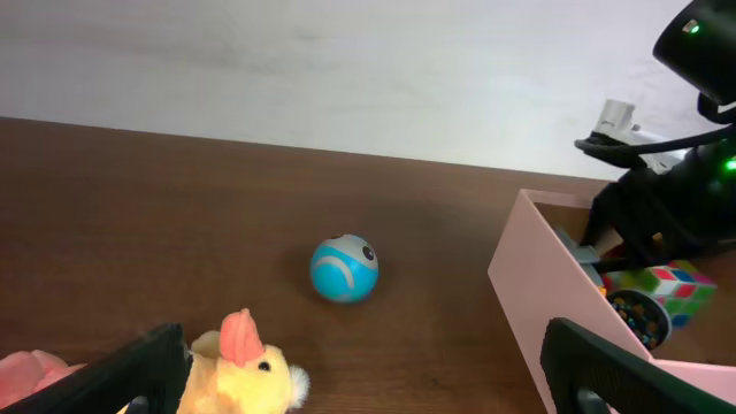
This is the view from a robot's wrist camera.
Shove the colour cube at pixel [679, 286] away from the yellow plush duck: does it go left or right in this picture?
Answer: right
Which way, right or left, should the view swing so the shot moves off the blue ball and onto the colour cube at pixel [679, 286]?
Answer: right
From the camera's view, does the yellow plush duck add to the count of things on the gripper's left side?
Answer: yes
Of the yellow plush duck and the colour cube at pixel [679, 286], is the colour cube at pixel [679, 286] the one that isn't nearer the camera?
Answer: yes
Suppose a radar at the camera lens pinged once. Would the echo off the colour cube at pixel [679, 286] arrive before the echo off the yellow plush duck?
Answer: no
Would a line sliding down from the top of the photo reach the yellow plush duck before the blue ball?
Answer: no
